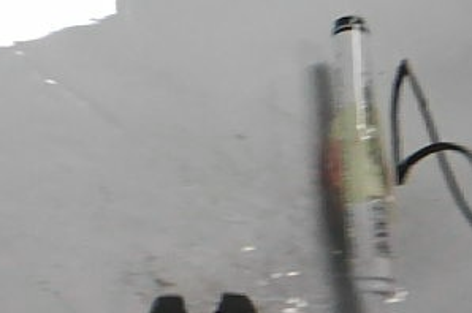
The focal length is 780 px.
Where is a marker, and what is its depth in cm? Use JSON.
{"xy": [355, 130], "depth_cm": 29.4}
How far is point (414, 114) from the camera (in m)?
0.348
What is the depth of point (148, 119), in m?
0.266
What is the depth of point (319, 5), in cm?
33.1
